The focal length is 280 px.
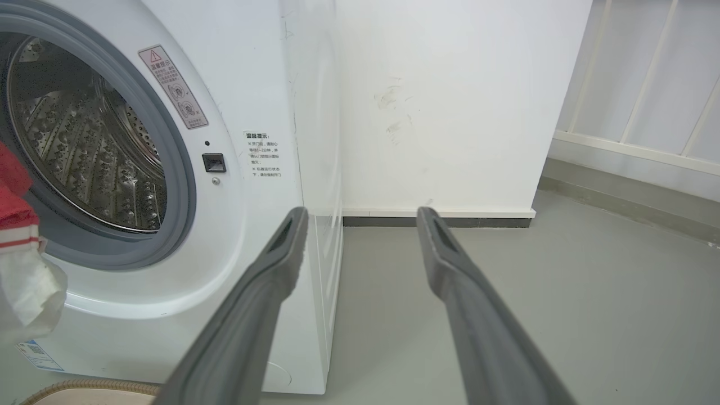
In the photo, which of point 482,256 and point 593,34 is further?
point 593,34

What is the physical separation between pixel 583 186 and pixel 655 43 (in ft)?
1.926

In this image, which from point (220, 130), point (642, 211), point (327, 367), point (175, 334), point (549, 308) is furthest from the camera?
point (642, 211)

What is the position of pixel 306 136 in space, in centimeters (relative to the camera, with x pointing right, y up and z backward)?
(-6.2, 7.5, -33.1)

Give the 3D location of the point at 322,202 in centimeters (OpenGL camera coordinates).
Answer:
(-5.8, -0.4, -45.1)

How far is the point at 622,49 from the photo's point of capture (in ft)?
3.460

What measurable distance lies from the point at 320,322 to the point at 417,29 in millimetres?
755

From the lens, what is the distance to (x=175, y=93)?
0.276m

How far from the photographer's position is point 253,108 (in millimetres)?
263

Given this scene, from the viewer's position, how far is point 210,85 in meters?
0.253

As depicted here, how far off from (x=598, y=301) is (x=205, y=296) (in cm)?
91.2

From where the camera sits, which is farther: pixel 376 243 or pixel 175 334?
pixel 376 243

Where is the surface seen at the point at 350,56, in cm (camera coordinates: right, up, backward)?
(-2.3, 40.6, -78.5)

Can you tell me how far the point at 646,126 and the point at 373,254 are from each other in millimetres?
1251

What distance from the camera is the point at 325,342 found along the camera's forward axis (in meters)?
0.494

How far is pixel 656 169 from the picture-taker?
1143 mm

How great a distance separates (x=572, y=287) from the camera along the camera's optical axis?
29.56 inches

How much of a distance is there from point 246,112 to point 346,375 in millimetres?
548

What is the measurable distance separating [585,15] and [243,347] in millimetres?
1032

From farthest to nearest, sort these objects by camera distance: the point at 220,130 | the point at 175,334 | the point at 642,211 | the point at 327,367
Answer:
the point at 642,211
the point at 327,367
the point at 175,334
the point at 220,130

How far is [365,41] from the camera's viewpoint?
76.6 centimetres

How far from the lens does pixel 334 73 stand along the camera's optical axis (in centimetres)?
59.9

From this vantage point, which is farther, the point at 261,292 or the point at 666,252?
the point at 666,252
